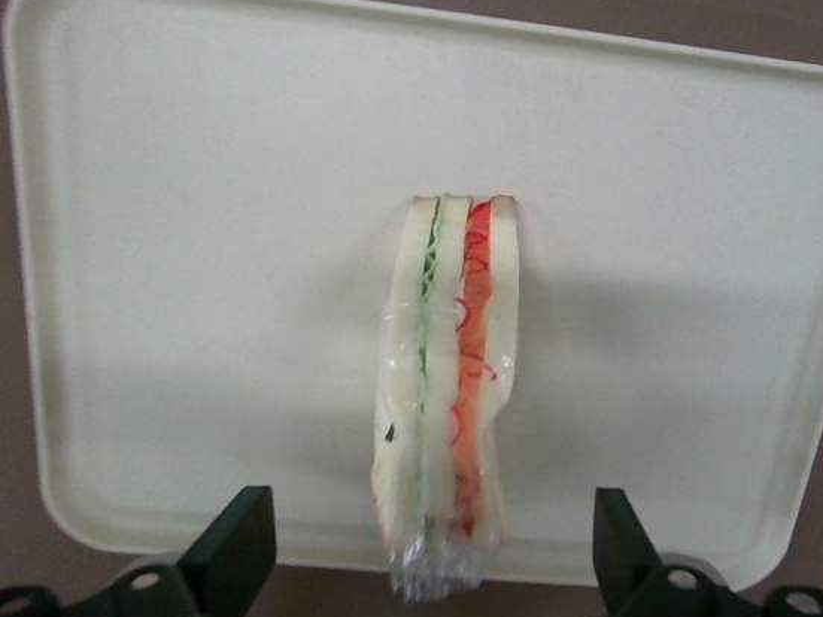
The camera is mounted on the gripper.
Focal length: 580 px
Operator: Give me the width of the sandwich, please.
A. 2.3 cm
B. 7.0 cm
C. 4.8 cm
D. 3.3 cm
Robot: C.
Operator: What's the straight distance from the sandwich @ (x=448, y=380) over to the cream tray @ (x=193, y=246)?
A. 7.5 cm
B. 13.6 cm
Robot: B.
Operator: How much length does the sandwich have?
A. 91.0 cm
B. 16.1 cm
C. 28.7 cm
D. 51.1 cm
Robot: B.
Operator: Looking at this photo, what's the depth of the sandwich?
A. 10.4 cm
B. 20.9 cm
Robot: B.
